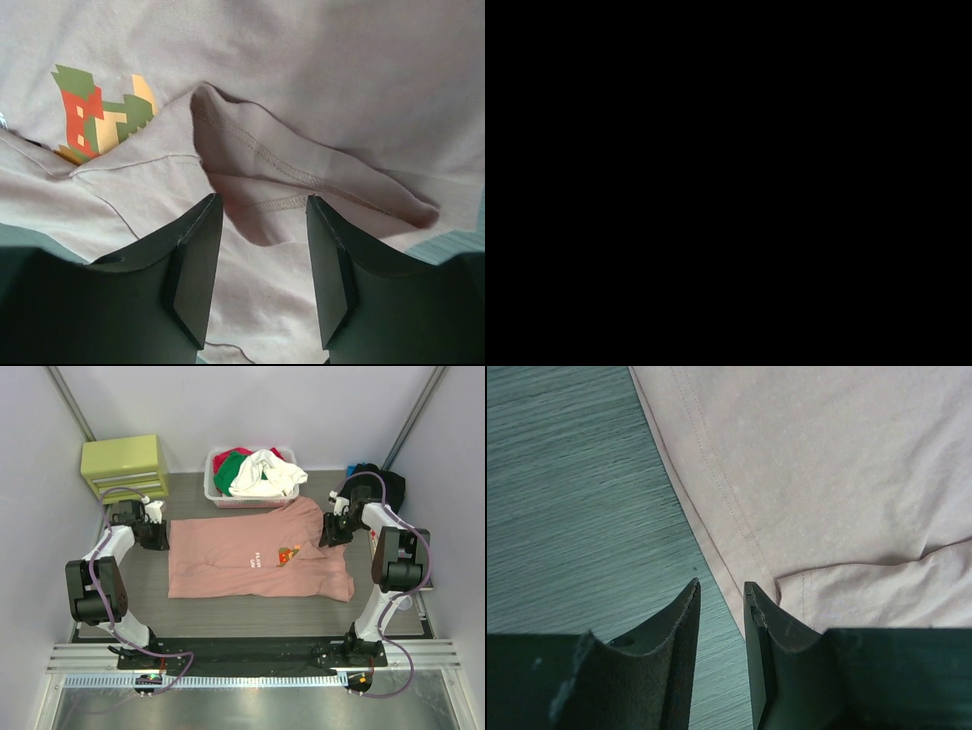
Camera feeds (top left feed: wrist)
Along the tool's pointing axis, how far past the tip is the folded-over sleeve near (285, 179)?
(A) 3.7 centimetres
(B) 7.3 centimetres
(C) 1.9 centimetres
(C)
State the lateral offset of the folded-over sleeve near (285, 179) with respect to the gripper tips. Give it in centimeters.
Right 1.1 centimetres
